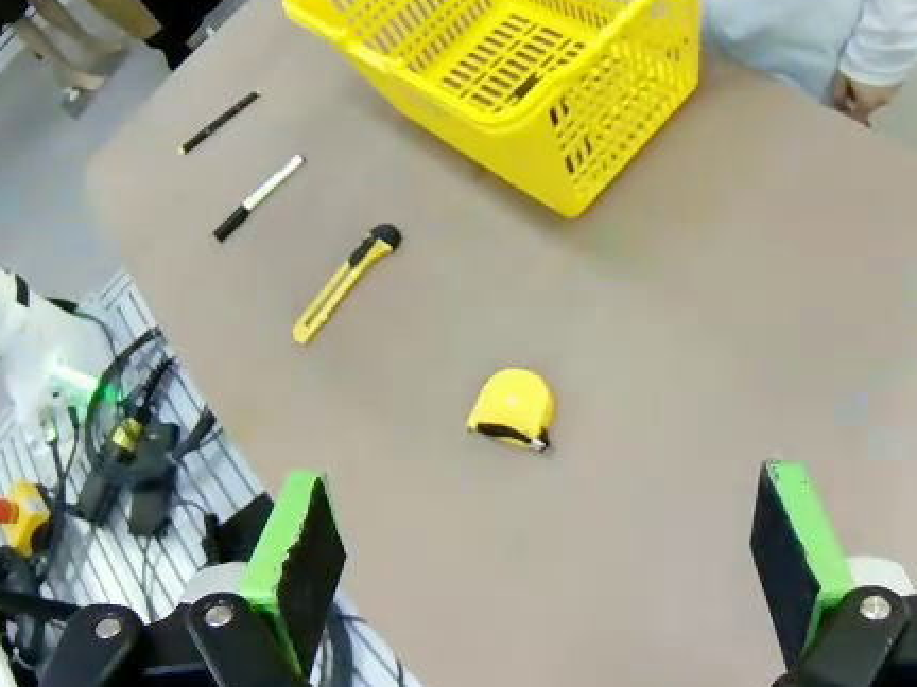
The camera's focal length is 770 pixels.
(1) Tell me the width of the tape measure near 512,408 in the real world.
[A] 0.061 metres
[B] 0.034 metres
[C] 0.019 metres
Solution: [A]
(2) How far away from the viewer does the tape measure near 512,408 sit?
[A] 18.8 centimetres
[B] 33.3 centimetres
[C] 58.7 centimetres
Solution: [C]
